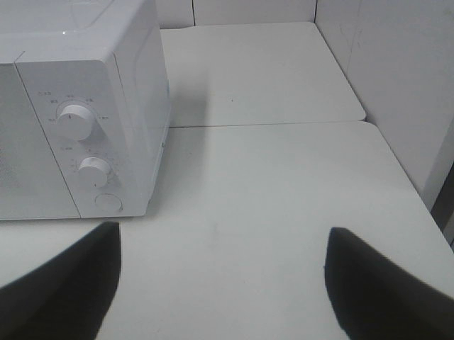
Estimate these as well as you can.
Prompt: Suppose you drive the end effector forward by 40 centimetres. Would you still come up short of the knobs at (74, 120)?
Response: no

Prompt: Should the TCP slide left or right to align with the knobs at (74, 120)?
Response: left

